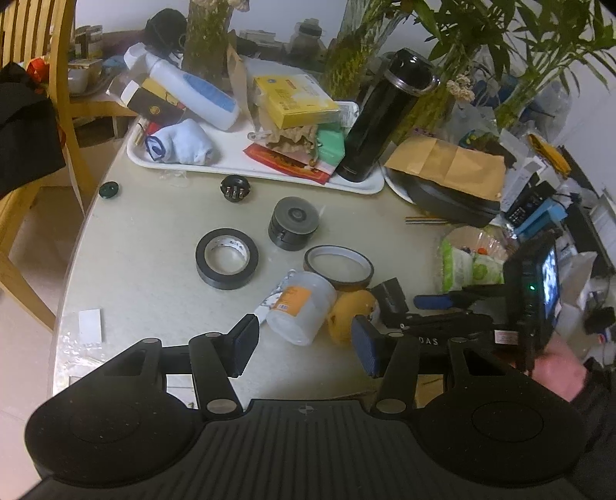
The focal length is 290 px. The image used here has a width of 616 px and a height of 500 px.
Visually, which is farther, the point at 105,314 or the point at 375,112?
the point at 375,112

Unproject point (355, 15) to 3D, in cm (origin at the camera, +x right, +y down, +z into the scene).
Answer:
(8.1, -38.6, 33.2)

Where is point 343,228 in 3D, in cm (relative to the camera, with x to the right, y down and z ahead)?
(5.6, -4.1, 41.7)

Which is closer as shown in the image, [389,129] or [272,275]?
[272,275]

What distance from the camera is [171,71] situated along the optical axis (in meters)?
0.34

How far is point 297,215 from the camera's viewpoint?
0.35 metres

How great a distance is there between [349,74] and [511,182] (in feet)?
1.45

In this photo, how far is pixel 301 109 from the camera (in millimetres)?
362

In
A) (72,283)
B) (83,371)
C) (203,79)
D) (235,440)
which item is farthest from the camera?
(203,79)

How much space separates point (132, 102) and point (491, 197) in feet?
1.85

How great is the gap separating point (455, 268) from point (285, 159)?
1.043 ft

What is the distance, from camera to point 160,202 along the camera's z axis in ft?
1.11

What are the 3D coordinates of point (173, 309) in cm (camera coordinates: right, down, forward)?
(-14.2, 5.7, 28.1)

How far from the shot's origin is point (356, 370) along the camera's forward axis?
0.31 m

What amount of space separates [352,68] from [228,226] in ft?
1.12

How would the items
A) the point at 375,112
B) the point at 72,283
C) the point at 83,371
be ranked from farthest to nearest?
the point at 375,112, the point at 72,283, the point at 83,371

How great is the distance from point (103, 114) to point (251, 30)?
0.50 meters

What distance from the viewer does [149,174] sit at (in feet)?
1.16

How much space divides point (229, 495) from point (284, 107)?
1.323 ft

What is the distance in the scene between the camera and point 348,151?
436 mm

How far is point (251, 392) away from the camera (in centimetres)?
26.5

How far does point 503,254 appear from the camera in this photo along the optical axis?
481 mm

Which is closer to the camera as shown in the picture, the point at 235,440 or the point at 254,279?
the point at 235,440
